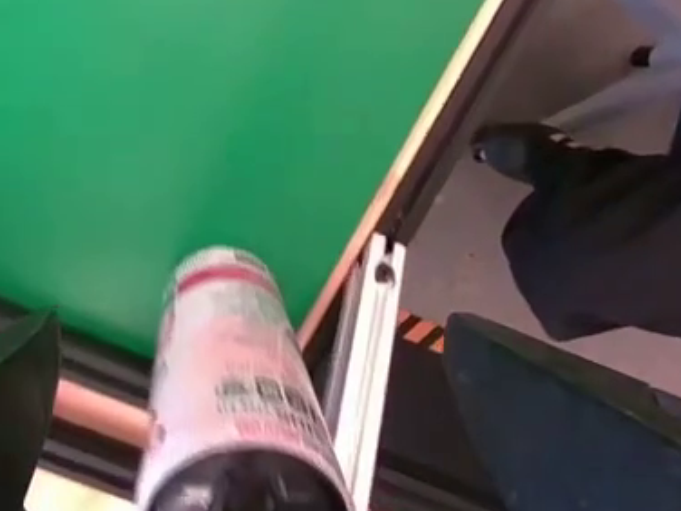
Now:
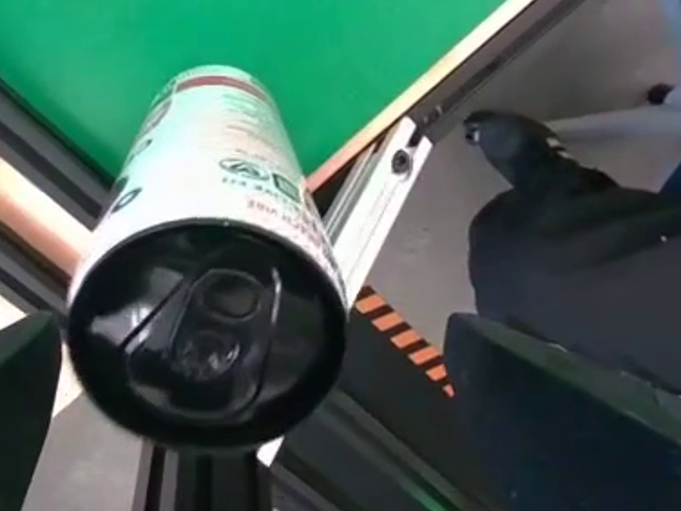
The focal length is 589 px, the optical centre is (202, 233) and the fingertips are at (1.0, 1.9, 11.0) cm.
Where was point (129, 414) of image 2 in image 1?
out of view
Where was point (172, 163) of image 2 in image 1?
[182, 398]
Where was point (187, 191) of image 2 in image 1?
[194, 426]
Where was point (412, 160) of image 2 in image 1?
[392, 268]
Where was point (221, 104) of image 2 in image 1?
[211, 309]
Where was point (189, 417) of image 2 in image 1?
out of view
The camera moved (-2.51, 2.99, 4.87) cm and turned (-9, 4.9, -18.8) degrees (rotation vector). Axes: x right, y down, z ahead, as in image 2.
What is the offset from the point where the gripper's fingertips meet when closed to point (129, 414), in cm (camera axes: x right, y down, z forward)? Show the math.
In image 1: out of view, so can't triangulate
Depth ≈ 12.7 cm
Right of the camera = (x − centre x) × depth / focal length = (129 − 202) × 12.7 / 589 = -1.6 cm
Down from the camera = (y − centre y) × depth / focal length = (414 − 233) × 12.7 / 589 = 3.9 cm
Offset = (right, down, depth) − fingertips = (-1.6, 3.9, 12.7) − (1.0, 1.9, 11.0) = (-2.6, 2.0, 1.7) cm
Would closing now pinch that exact spot? no
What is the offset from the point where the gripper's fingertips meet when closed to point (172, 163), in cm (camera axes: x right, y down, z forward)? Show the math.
In image 1: (182, 398)
Lens distortion: small
Corrected for the turn = (182, 398) rotated by (9, -4.9, 18.8) degrees = (97, 281)
Disparity in y = 281 − 163 = 118 px
Pixels from centre = 281 − 233 = 48 px
Depth = (focal length × move down − pixels from centre × move ahead) / disparity = (589 × 2.99 − 48 × 4.87) / 118 = (1761.11 − 233.76) / 118 = 1527.35 / 118 = 12.9 cm
Right of the camera = (x − centre x) × depth / focal length = (172 − 202) × 12.9 / 589 = -0.7 cm
Down from the camera = (y − centre y) × depth / focal length = (163 − 233) × 12.9 / 589 = -1.5 cm
Offset = (right, down, depth) − fingertips = (-0.7, -1.5, 12.9) − (1.0, 1.9, 11.0) = (-1.7, -3.4, 1.9) cm
Would closing now pinch that exact spot? no
